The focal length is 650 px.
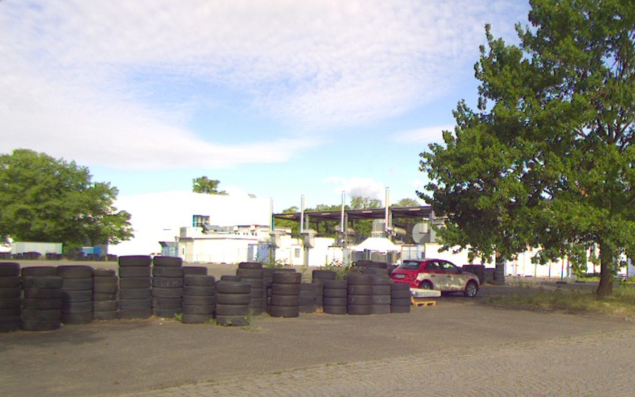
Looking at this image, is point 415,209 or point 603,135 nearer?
point 603,135

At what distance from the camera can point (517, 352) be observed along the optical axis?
9.56 metres

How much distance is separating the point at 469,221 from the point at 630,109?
21.2 ft

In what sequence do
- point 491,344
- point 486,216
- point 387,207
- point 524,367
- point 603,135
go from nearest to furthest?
1. point 524,367
2. point 491,344
3. point 603,135
4. point 486,216
5. point 387,207

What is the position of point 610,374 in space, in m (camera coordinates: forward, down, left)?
(7.87, 2.14, -3.73)

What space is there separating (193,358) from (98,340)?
2.26 metres

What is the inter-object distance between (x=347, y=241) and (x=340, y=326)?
217 ft

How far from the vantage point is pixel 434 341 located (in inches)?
419

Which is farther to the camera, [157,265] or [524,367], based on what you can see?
[157,265]

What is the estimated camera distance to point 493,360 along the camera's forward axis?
8.86 m

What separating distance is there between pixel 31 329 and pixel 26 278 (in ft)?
4.26

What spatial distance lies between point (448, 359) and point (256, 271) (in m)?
7.50

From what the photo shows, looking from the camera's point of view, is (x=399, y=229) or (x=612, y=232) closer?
(x=612, y=232)

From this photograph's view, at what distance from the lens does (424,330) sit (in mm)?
12061

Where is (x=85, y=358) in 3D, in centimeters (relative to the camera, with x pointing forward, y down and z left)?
(857, 196, 293)

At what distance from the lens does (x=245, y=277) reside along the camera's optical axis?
1321 cm

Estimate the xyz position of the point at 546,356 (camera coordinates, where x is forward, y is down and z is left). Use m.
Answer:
(9.38, 2.27, -3.43)

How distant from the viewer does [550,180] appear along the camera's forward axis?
67.4 ft

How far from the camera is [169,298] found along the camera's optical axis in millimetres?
14543

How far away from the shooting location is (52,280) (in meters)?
12.4

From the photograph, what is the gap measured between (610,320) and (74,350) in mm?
11721

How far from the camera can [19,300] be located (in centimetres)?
1339

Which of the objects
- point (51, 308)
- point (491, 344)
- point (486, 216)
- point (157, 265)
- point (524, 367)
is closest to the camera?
point (524, 367)
